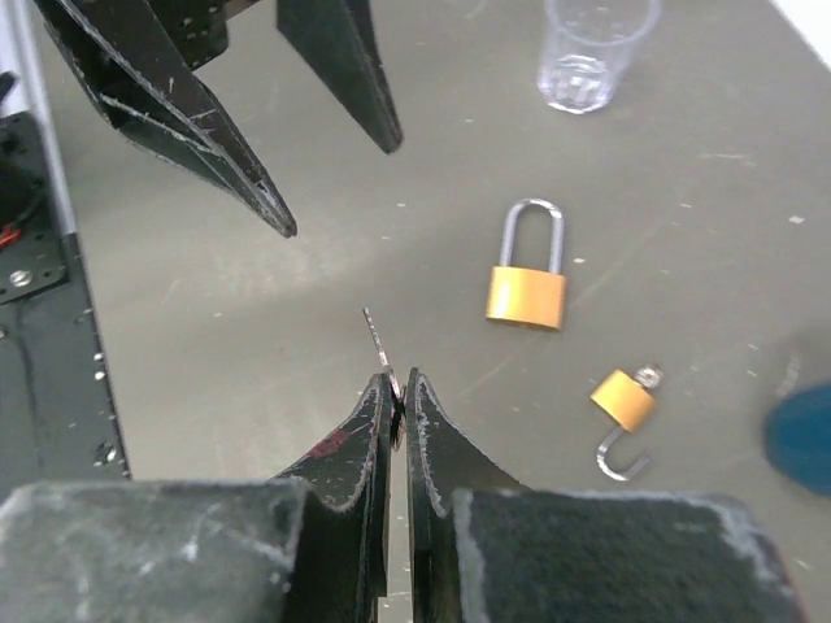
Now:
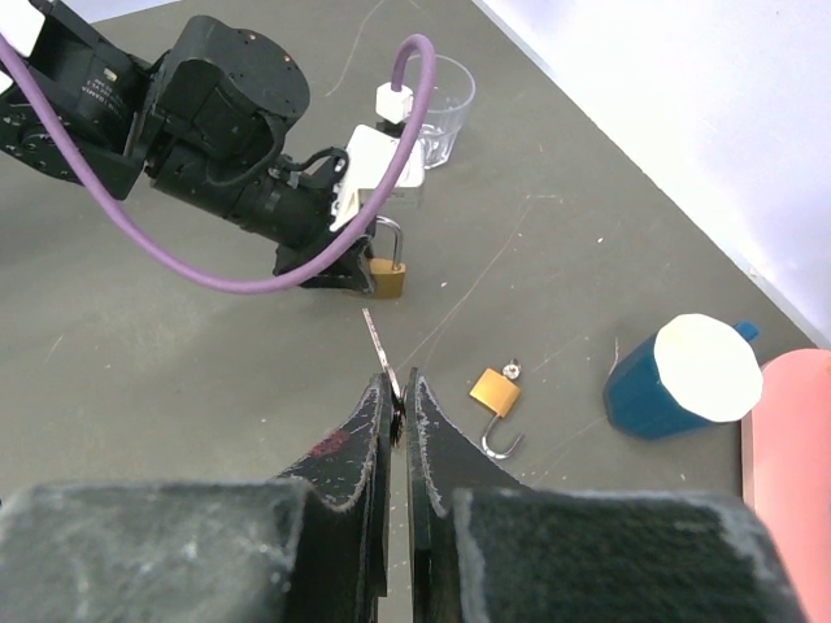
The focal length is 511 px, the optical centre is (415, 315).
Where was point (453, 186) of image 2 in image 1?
[608, 137]
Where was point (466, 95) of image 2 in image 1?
[641, 20]
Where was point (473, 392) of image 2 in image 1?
[595, 396]
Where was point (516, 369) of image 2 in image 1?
[653, 375]
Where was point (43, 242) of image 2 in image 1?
[168, 179]
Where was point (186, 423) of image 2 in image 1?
[284, 384]
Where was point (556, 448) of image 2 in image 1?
[689, 478]
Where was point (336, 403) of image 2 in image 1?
[439, 385]
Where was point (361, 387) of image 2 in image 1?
[468, 371]
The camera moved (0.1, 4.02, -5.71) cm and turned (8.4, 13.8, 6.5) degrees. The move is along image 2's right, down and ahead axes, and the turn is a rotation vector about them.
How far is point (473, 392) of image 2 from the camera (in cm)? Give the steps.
Match in image 1: (595, 396)
Lens distortion: small
Without the rotation = (595, 396) rotated by (-8.4, -13.8, -6.5) degrees = (480, 455)
Shift in y = 455 - 392 = 63 px
Pixels from centre = 455 - 315 = 140 px
Depth = (focal length * move down - pixels from centre * move ahead) / shift = (511 * 4.02 - 140 * (-5.71)) / 63 = (2054.22 - (-799.4)) / 63 = 2853.62 / 63 = 45.3 cm
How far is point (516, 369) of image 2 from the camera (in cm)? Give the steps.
Match in image 1: (653, 375)
Lens distortion: small
Without the rotation = (653, 375) rotated by (-8.4, -13.8, -6.5) degrees = (529, 426)
Shift in y = 426 - 369 = 57 px
Pixels from centre = 426 - 315 = 111 px
Depth = (focal length * move down - pixels from centre * move ahead) / shift = (511 * 4.02 - 111 * (-5.71)) / 57 = (2054.22 - (-633.81)) / 57 = 2688.03 / 57 = 47.2 cm
